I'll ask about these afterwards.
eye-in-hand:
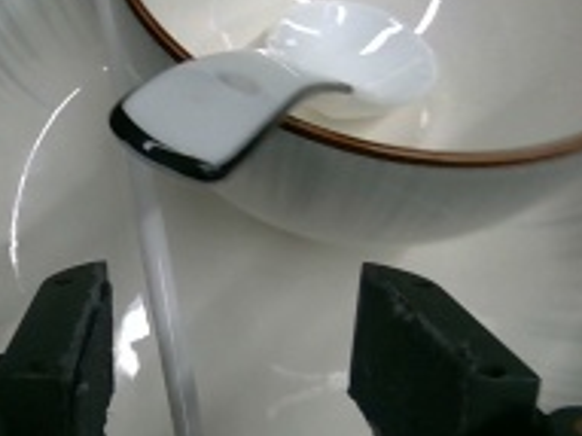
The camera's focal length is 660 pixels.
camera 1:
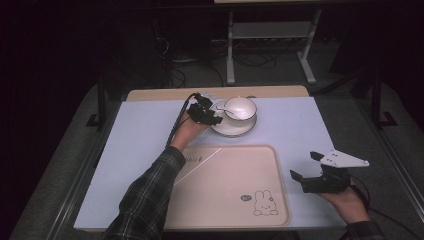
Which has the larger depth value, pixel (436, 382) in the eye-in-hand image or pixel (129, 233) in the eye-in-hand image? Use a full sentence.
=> Between pixel (436, 382) in the eye-in-hand image and pixel (129, 233) in the eye-in-hand image, the more distant from the lens is pixel (129, 233) in the eye-in-hand image.
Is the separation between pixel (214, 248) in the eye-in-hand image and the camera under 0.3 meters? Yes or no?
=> yes
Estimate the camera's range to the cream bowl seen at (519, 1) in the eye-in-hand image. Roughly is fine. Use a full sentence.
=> In camera coordinates, the cream bowl seen at (519, 1) in the eye-in-hand image has a depth of 0.18 meters.
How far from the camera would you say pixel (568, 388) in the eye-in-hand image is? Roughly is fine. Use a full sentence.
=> The estimated depth of pixel (568, 388) in the eye-in-hand image from the camera is 0.15 meters.
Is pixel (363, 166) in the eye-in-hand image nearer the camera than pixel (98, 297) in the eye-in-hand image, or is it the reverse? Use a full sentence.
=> Of pixel (363, 166) in the eye-in-hand image and pixel (98, 297) in the eye-in-hand image, the lower depth value goes to pixel (98, 297) in the eye-in-hand image.
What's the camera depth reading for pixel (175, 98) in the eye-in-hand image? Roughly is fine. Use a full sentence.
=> In camera coordinates, pixel (175, 98) in the eye-in-hand image has a depth of 0.08 meters.
